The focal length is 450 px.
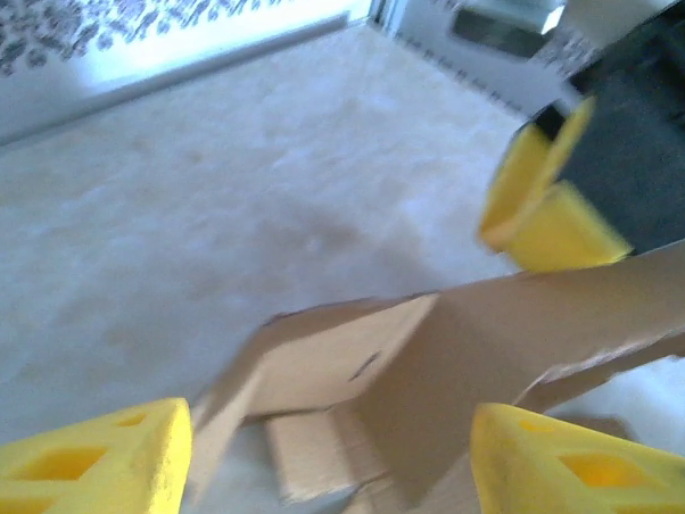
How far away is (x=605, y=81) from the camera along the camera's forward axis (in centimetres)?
14.5

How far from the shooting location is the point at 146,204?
33.7 centimetres

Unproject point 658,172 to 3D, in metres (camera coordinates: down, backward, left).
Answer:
(-0.026, -0.142, -0.099)

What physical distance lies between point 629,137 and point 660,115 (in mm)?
12

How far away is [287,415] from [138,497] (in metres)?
0.192

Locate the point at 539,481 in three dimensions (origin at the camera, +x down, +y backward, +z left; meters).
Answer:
(0.033, -0.067, -0.029)

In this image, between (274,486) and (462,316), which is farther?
(274,486)

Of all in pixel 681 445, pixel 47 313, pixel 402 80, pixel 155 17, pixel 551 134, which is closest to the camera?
pixel 551 134

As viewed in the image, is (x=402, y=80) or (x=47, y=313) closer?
(x=47, y=313)

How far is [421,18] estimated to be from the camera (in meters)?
0.654

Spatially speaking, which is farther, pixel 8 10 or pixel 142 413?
pixel 8 10

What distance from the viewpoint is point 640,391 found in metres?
0.348

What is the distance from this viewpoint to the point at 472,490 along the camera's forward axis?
270 mm

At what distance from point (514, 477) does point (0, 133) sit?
43.7 centimetres

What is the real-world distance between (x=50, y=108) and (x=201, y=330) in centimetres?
25.3

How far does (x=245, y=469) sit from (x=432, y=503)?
110 millimetres

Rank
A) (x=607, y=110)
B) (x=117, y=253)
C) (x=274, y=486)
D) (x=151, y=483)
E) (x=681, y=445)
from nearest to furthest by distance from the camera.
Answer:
(x=151, y=483) < (x=607, y=110) < (x=274, y=486) < (x=117, y=253) < (x=681, y=445)

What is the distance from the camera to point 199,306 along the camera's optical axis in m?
0.297

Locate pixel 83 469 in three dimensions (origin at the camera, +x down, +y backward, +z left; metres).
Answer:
(0.034, -0.070, 0.042)

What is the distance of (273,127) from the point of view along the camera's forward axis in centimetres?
42.9

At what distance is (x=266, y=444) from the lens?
0.255 meters

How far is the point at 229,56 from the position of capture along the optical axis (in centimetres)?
49.5

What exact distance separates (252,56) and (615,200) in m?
0.463
